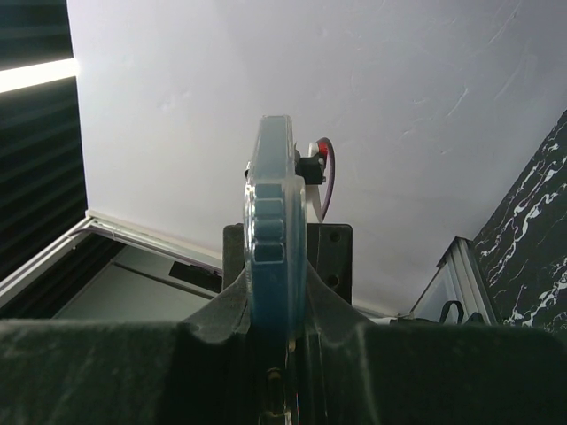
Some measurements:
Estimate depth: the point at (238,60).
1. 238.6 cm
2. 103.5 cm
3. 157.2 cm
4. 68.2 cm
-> 4.
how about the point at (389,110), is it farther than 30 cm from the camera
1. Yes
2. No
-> 1.
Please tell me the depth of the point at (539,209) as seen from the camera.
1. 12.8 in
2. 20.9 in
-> 2.
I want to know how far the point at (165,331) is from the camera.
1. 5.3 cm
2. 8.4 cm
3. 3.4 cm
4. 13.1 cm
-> 3.
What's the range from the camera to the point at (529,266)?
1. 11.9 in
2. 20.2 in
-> 2.
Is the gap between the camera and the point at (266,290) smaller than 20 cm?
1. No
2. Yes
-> 2.
